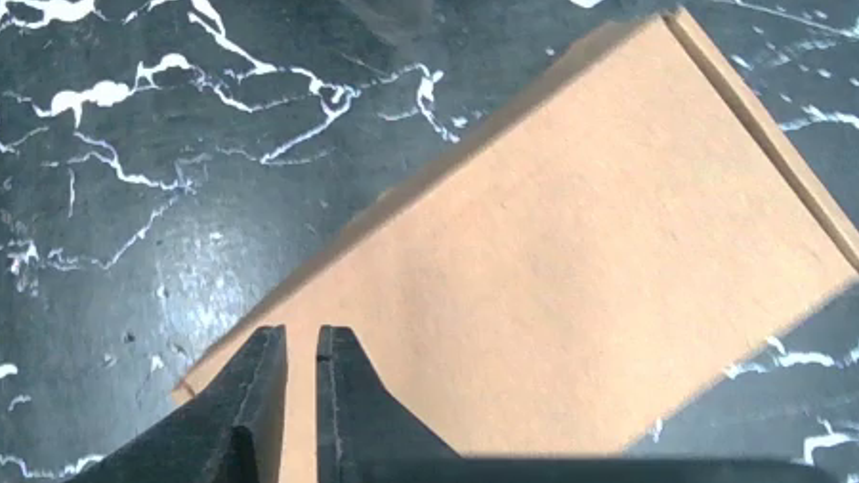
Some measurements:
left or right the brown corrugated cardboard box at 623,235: Right.
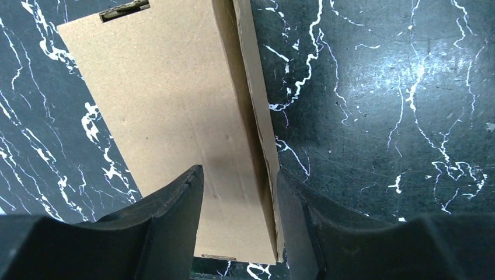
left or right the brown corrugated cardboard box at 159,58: Left.
